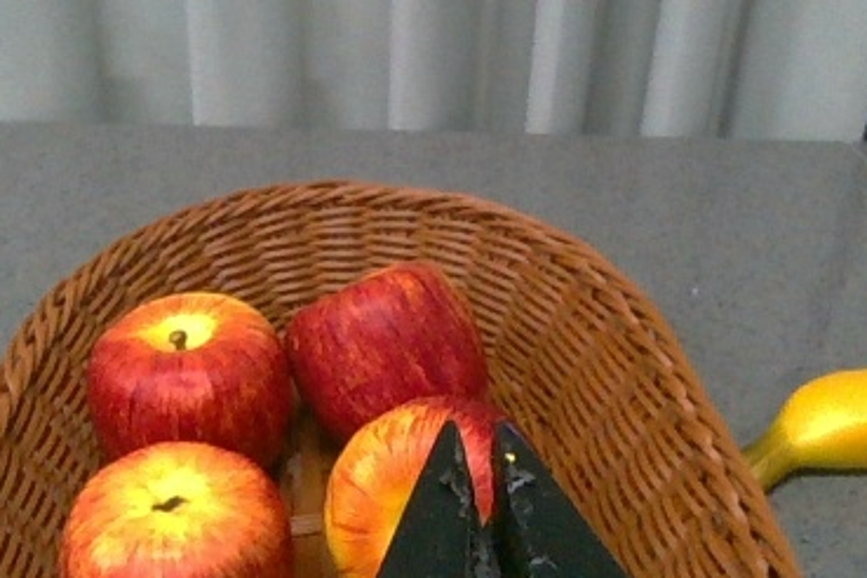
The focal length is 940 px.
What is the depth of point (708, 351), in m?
0.445
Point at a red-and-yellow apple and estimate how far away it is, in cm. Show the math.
Location: (386, 341)
Opposite edges: (294, 377), (472, 318)
Size in pixels = √((472 − 294)² + (377 − 318)²) = 188 px
Real size ≈ 6.8 cm
Depth = focal length × real size / size in pixels = 940 × 6.8 / 188 = 34.0 cm
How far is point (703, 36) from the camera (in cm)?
63.2
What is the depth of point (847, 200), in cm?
58.6
